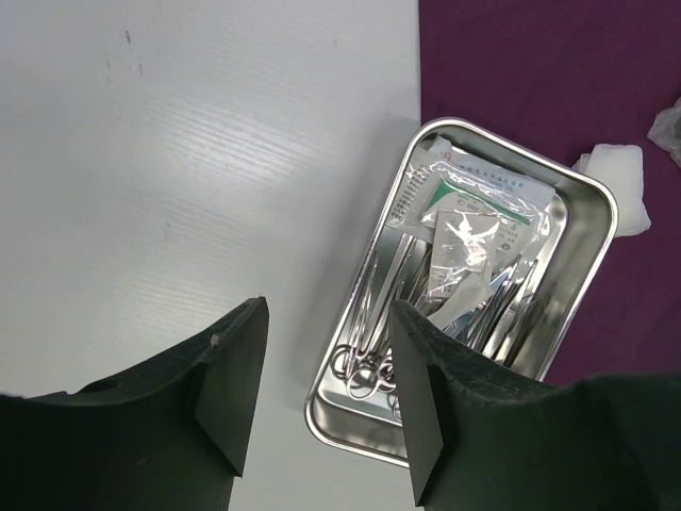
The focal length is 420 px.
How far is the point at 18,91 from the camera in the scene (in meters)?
0.272

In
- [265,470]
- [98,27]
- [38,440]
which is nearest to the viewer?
[38,440]

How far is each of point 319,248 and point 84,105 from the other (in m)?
0.186

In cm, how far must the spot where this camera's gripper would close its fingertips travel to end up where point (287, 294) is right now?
17.0

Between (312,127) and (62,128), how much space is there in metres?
0.169

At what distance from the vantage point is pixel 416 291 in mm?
318

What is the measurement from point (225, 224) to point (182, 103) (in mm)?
86

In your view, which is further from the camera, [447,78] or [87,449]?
[447,78]

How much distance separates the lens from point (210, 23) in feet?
0.907

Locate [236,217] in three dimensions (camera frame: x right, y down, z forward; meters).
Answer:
(-0.077, -0.032, 0.301)

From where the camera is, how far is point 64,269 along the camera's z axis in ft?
0.967

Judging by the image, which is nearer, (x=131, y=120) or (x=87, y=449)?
(x=87, y=449)

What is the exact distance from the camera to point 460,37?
0.965 ft

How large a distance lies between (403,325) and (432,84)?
9.38 inches

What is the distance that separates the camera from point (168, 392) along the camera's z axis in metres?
0.070

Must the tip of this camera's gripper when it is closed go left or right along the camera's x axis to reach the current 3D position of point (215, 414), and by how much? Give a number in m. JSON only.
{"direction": "left", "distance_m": 0.022}

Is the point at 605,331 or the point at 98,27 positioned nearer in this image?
the point at 98,27

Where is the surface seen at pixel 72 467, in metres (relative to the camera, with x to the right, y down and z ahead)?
(-0.032, 0.024, 0.048)

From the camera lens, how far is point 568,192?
0.306 metres

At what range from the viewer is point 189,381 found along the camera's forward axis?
3.08 inches

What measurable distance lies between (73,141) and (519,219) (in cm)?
32.1

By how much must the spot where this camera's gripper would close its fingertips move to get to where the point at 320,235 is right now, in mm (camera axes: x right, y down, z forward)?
(-11, -35, 160)

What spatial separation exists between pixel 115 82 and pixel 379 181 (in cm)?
19.2

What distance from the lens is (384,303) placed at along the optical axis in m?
0.320

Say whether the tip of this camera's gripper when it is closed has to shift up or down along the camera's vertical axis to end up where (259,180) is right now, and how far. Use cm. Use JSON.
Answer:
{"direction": "up", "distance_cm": 7.4}

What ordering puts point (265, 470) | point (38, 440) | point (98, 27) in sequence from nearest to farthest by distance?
point (38, 440) → point (98, 27) → point (265, 470)

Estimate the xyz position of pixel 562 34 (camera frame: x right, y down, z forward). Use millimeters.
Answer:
(160, -166, 301)
